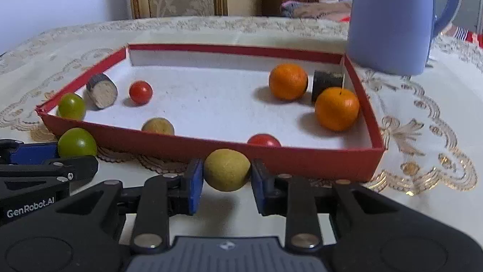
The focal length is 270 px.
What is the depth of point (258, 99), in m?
0.291
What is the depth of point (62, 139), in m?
0.189
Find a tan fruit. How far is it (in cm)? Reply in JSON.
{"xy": [226, 170], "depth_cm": 13.3}
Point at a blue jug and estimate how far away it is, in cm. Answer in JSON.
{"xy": [392, 0], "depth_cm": 31.2}
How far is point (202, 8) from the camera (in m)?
1.069
